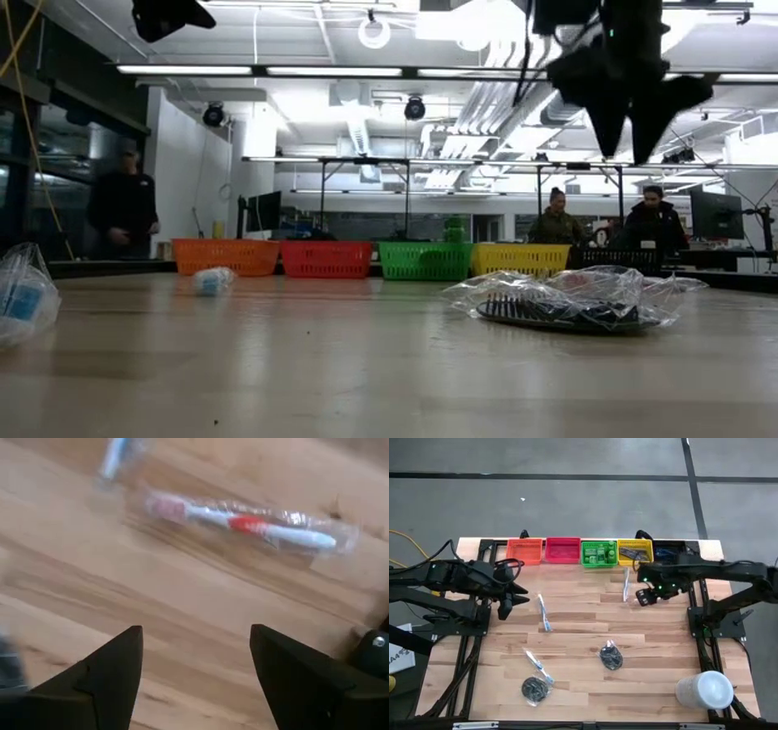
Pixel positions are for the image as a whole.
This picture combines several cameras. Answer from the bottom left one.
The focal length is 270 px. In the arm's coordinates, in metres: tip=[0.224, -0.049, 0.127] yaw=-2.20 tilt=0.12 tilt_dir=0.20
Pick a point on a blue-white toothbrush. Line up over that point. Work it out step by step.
Blue-white toothbrush: at (115, 455)
Going straight down, the gripper lands at: (201, 566)
Offset right in the picture ≈ -0.072 m
Offset up in the picture ≈ 0.092 m
Picture right, in the arm's axes = (cos(yaw), sin(yaw)) = (cos(-2.20), sin(-2.20)) = (-0.589, -0.808)
Picture up, in the arm's axes = (-sin(yaw), cos(yaw)) = (0.808, -0.589)
Move = offset right · picture right + offset up · picture up = -0.072 · (-0.589, -0.808) + 0.092 · (0.808, -0.589) = (0.117, 0.004) m
Goal = tip + move = (0.224, -0.049) + (0.117, 0.004) = (0.341, -0.045) m
Distance to move = √(0.117² + 0.004²) = 0.117 m
Already lined up (within 0.02 m)? 0.117 ≥ 0.02, so no
